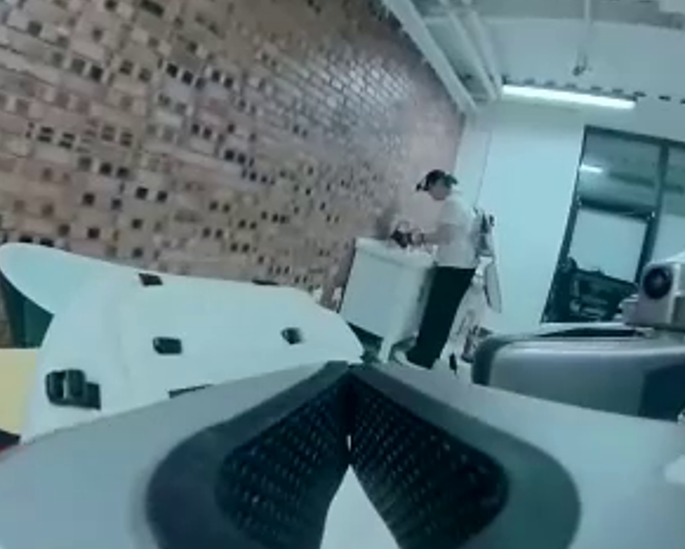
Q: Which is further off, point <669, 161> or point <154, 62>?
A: point <669, 161>
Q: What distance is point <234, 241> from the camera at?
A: about 1.68 m
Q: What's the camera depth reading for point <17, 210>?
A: about 0.88 m
